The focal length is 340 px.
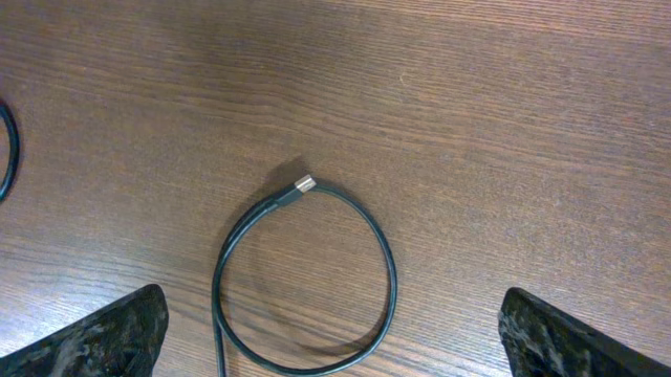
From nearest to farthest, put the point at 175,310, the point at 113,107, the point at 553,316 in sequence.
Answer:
the point at 553,316
the point at 175,310
the point at 113,107

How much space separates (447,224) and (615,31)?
0.181 meters

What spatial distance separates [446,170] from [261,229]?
14.7 centimetres

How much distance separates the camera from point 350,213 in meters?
0.257

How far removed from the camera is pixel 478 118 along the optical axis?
0.814 feet

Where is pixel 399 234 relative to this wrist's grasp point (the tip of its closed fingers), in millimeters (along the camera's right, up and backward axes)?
(50, 0, -155)

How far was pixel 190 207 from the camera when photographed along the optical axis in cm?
27.5

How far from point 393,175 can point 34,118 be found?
1.058 feet

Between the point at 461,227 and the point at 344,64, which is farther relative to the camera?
the point at 344,64

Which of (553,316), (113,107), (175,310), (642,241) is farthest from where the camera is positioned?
(113,107)

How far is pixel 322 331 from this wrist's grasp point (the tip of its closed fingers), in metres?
0.175

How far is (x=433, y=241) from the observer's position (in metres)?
0.246

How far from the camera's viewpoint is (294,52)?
272 mm

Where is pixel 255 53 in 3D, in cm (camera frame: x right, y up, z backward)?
(-6.3, 10.9, -27.7)

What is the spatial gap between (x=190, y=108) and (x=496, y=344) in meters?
0.295

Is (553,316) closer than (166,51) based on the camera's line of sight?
Yes

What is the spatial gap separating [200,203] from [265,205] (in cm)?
6.3

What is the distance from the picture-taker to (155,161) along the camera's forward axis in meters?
0.283

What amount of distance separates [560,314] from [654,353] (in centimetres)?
23.2

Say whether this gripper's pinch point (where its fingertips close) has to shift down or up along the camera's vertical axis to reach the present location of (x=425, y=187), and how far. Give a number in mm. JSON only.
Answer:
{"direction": "up", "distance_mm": 34}

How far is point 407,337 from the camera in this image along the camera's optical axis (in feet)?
0.801

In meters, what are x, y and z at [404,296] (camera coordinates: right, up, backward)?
(0.052, -0.080, -0.246)

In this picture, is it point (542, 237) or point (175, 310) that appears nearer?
point (542, 237)

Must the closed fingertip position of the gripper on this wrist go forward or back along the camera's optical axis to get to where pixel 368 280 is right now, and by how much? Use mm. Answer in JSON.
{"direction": "forward", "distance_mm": 156}

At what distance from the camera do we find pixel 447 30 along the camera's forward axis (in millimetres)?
256

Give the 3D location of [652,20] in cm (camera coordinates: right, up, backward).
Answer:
(22.3, 11.6, -23.6)

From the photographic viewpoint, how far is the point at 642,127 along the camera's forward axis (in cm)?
23.2
